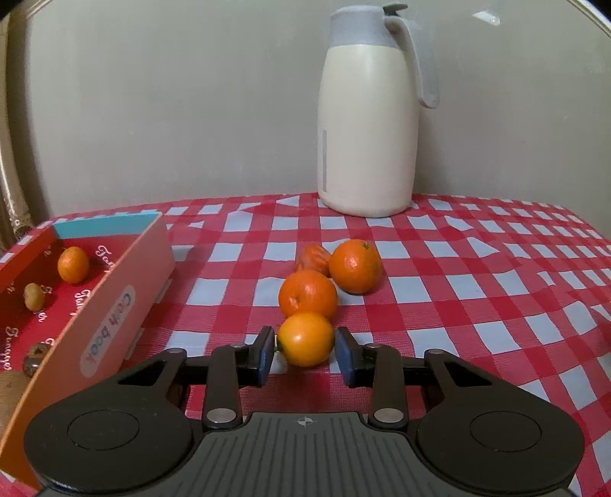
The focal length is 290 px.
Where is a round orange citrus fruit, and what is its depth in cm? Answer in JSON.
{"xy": [306, 333], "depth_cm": 14.9}
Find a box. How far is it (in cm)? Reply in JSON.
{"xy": [92, 320], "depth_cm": 12.8}
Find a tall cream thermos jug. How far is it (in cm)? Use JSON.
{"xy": [374, 85], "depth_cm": 25.4}
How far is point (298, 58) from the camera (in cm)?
34.3
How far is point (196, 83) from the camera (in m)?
0.36
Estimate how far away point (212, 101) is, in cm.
37.5
